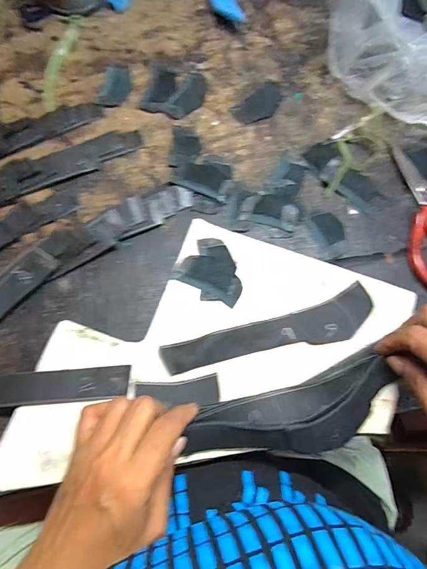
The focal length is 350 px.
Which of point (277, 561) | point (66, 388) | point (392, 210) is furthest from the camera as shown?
point (392, 210)

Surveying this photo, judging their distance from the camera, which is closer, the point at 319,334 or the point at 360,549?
the point at 360,549

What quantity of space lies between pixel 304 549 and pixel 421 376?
6.25 inches

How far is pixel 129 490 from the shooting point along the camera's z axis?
211 mm

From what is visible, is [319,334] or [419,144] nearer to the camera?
[319,334]

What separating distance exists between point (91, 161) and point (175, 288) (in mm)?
186

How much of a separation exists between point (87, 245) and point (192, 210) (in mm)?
114

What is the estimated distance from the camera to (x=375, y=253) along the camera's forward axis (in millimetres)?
366

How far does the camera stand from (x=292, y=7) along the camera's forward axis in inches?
18.30

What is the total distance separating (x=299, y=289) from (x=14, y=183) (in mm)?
315

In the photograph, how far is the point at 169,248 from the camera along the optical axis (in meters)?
0.367

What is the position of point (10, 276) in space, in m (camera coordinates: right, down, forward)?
(-0.194, -0.008, 0.338)

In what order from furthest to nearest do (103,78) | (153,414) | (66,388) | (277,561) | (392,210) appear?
(103,78)
(392,210)
(66,388)
(153,414)
(277,561)

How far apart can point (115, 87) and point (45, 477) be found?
1.368ft

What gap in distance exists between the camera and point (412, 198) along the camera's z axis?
37.6 cm

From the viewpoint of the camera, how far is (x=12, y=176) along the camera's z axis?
1.229ft

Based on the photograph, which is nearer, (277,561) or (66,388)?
(277,561)

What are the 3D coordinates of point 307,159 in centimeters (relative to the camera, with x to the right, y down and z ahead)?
(10.5, -13.9, 39.3)

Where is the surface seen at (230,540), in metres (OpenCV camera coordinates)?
(0.009, 0.134, 0.185)

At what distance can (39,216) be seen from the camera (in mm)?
367

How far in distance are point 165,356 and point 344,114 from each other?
344 mm

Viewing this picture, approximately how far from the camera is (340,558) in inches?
6.71

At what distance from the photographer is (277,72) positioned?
0.437 m
